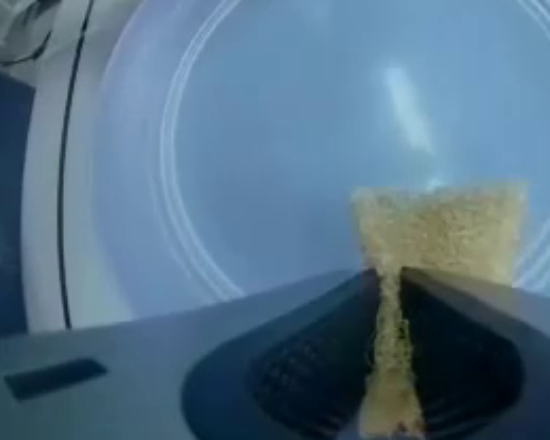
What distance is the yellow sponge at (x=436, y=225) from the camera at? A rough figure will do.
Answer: 109 millimetres
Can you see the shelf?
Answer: no
